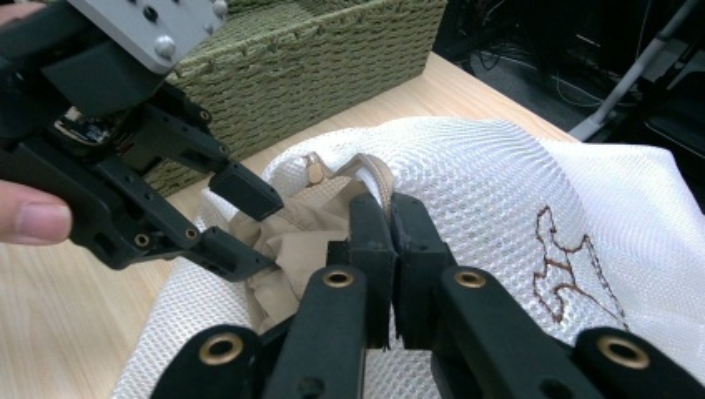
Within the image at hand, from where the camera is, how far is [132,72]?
115mm

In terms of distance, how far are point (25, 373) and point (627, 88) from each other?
5.628ft

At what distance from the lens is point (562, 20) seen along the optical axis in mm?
1418

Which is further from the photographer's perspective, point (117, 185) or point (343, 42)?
point (343, 42)

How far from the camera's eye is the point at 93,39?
112 mm

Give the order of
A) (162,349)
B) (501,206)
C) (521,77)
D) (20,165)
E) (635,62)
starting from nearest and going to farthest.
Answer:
(20,165)
(501,206)
(162,349)
(635,62)
(521,77)

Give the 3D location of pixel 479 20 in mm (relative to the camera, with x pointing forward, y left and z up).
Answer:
(1600, -569, 794)

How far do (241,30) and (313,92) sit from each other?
0.737 feet

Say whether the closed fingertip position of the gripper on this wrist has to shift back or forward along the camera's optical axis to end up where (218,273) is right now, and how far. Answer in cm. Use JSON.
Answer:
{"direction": "forward", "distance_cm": 6.5}

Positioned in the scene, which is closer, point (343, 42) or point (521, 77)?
point (343, 42)

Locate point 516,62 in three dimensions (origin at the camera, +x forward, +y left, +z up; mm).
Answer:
(1647, -753, 626)

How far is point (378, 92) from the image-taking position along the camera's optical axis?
17.22 inches

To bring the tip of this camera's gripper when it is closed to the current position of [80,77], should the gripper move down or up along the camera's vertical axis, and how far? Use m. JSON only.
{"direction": "up", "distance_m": 0.045}

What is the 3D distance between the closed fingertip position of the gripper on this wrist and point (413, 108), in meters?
0.35

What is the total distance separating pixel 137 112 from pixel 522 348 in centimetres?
16.1

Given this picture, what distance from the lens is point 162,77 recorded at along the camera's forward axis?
0.12 meters

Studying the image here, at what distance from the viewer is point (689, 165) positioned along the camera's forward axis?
867mm

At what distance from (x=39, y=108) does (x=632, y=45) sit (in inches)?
72.11

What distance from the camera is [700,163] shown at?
33.22 inches

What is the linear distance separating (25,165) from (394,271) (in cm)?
12.7

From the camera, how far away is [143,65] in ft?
0.38

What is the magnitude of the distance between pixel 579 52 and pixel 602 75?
144mm

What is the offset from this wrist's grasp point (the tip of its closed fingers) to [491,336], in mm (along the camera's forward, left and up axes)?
(-56, -13, -15)

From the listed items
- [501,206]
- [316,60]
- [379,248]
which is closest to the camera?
[379,248]

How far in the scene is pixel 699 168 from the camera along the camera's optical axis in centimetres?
85.2

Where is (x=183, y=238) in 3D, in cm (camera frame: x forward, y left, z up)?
(15.1, 7.0, -1.7)

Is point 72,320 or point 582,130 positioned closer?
point 72,320
